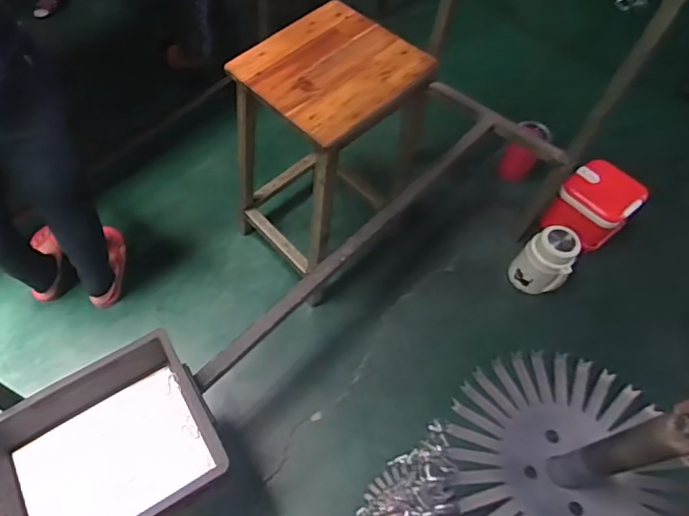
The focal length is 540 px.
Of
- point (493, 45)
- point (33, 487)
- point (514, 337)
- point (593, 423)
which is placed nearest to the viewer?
point (593, 423)

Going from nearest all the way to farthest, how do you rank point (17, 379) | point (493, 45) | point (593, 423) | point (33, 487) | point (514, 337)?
point (593, 423) → point (33, 487) → point (17, 379) → point (514, 337) → point (493, 45)

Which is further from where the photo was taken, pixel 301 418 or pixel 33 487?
pixel 301 418

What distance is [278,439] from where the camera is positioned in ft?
4.180

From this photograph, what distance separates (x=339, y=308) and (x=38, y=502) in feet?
2.564

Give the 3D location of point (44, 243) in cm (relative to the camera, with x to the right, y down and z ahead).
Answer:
(-81.4, -3.4, 134.8)

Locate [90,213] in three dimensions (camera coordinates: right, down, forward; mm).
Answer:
(-566, -96, 1120)

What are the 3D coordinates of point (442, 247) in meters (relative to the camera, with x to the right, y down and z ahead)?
(0.244, -0.036, 1.512)

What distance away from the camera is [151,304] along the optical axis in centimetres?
138.3

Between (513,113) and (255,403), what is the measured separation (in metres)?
1.254

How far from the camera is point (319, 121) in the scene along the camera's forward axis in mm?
923

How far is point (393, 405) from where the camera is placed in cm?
135.4

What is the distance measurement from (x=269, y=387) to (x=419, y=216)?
576 mm

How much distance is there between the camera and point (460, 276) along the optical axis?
60.70 inches

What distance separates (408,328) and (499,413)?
2.763 feet

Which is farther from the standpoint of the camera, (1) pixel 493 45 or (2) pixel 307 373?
(1) pixel 493 45

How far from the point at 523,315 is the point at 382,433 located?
46.2 centimetres

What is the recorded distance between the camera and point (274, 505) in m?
1.208

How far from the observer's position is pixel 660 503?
1.814 feet

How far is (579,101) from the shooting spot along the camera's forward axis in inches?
59.38

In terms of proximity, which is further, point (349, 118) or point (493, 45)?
point (493, 45)

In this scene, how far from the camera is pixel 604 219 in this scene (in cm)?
143.9

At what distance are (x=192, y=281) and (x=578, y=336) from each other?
0.917m
